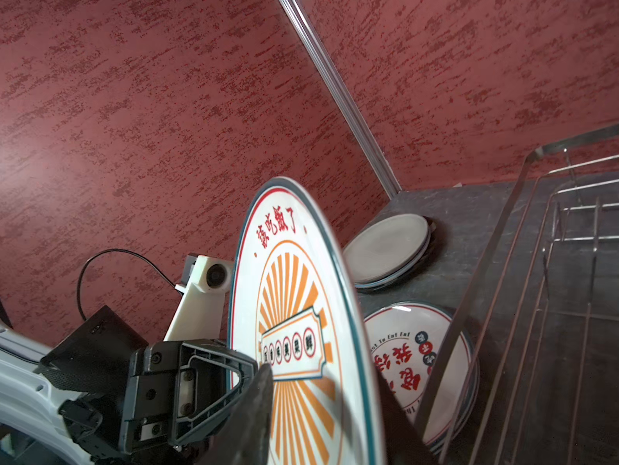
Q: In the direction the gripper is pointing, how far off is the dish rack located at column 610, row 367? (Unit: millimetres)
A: 91 mm
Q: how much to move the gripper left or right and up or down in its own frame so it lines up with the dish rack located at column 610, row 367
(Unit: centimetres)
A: right by 26.6 cm; down by 12.0 cm
